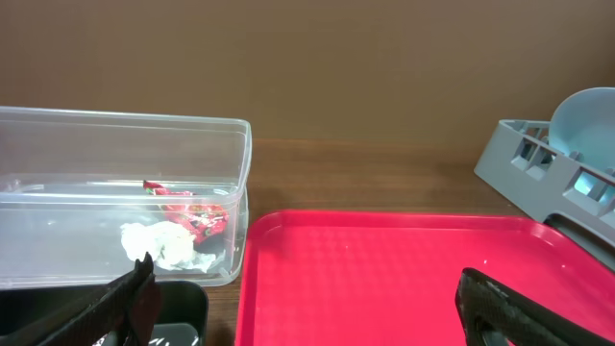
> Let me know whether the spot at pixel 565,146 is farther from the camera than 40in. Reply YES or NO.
NO.
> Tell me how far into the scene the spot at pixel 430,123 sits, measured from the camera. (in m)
0.648
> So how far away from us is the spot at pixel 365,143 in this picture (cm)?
63.6
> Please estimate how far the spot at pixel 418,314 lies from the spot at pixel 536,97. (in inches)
23.7
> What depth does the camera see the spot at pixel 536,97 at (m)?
0.654
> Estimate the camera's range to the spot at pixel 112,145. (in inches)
15.5
